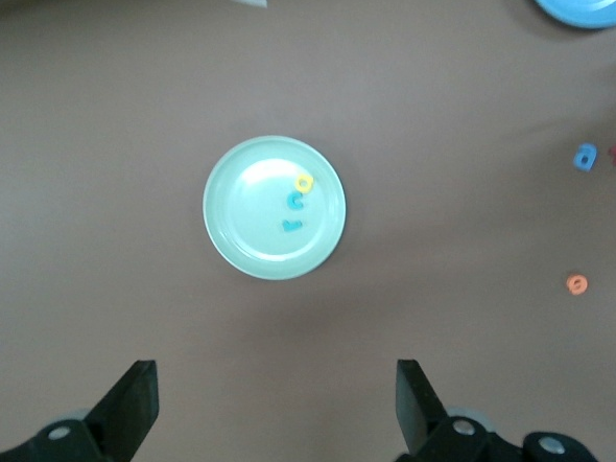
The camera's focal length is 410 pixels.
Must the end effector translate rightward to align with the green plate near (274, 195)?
No.

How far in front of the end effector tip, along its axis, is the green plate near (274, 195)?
42.0 cm.

